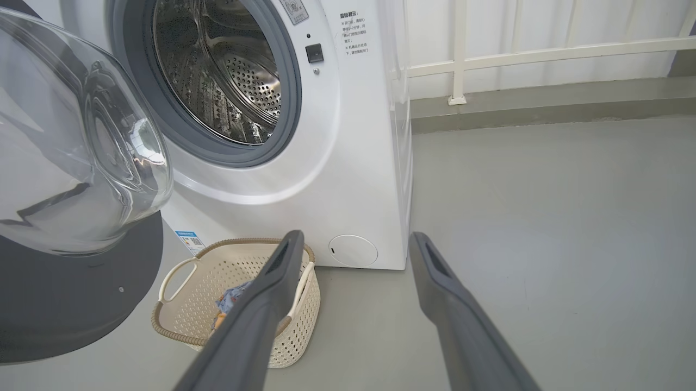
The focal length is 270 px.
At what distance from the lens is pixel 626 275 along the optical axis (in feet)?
1.496

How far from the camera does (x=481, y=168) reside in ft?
2.688

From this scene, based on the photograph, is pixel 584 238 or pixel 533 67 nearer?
pixel 584 238

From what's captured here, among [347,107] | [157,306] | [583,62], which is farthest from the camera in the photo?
[583,62]

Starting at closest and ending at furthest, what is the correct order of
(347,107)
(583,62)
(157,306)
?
1. (347,107)
2. (157,306)
3. (583,62)

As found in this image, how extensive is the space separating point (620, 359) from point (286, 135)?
60.4 cm

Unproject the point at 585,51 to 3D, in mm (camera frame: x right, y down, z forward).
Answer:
(816, -485, 869)

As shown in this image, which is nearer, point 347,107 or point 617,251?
point 347,107

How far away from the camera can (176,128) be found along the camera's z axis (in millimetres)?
483

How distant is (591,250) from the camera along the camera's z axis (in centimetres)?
51.4

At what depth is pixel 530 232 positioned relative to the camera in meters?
0.585

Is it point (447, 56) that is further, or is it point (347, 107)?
point (447, 56)

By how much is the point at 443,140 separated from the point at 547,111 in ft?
1.184

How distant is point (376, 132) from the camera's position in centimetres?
37.5

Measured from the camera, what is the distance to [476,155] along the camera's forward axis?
88.1 centimetres

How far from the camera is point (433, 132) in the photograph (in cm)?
105.8

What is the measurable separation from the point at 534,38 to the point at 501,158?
48.6 centimetres

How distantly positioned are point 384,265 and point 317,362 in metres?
0.216

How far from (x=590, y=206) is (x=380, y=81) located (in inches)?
24.26

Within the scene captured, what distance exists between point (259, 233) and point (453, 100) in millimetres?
900

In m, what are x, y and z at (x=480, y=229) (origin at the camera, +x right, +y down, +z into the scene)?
(0.313, 0.085, 0.622)

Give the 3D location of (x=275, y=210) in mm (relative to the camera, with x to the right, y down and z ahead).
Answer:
(-141, 33, 531)

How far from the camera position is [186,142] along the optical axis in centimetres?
48.4
